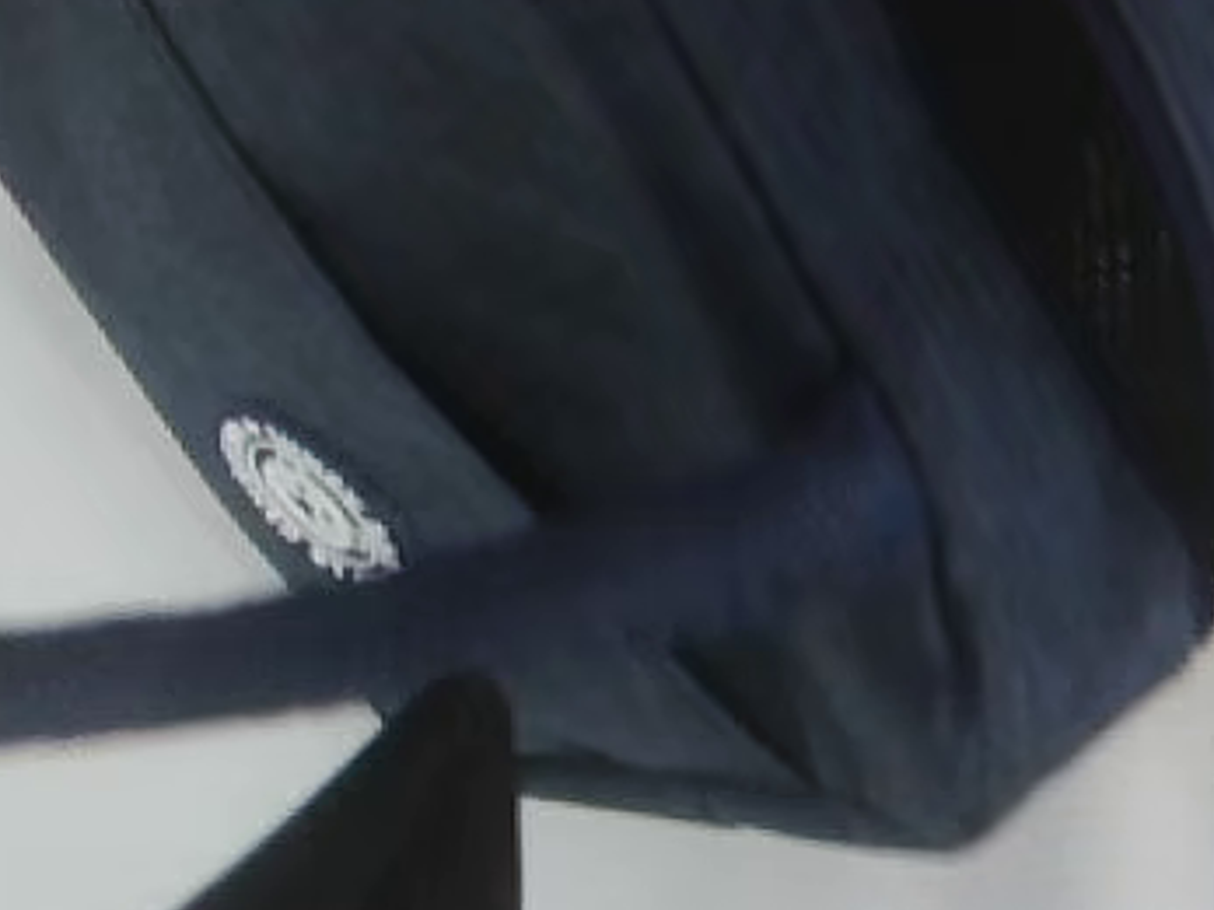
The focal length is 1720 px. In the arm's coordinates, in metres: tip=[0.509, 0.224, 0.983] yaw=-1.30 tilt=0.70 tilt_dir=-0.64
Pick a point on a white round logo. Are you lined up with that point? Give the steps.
White round logo: at (292, 484)
Going straight down, the gripper lands at: (169, 562)
Offset right in the picture ≈ 0.000 m
Offset up in the picture ≈ 0.016 m
Picture right, in the arm's axes = (cos(yaw), sin(yaw)) = (cos(-1.30), sin(-1.30)) = (0.267, -0.964)
Picture up, in the arm's axes = (-sin(yaw), cos(yaw)) = (0.964, 0.267)
Move = offset right × picture right + offset up × picture up = 0.000 × (0.267, -0.964) + 0.016 × (0.964, 0.267) = (0.015, 0.004) m
New position = tip + move = (0.509, 0.224) + (0.015, 0.004) = (0.524, 0.228) m
Length of the move = √(0.015² + 0.004²) = 0.016 m
Lined up (within 0.02 m)? 0.016 < 0.02, so yes
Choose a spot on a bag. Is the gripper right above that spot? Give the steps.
Bag: at (694, 92)
Going straight down, the gripper lands at: (169, 562)
Offset right in the picture ≈ 0.002 m
Offset up in the picture ≈ 0.055 m
Picture right, in the arm's axes = (cos(yaw), sin(yaw)) = (cos(-1.30), sin(-1.30)) = (0.267, -0.964)
Picture up, in the arm's axes = (-sin(yaw), cos(yaw)) = (0.964, 0.267)
Move = offset right × picture right + offset up × picture up = 0.002 × (0.267, -0.964) + 0.055 × (0.964, 0.267) = (0.054, 0.013) m
New position = tip + move = (0.509, 0.224) + (0.054, 0.013) = (0.563, 0.237) m
Length of the move = √(0.054² + 0.013²) = 0.056 m
Lined up (within 0.02 m)? 0.056 ≥ 0.02, so no
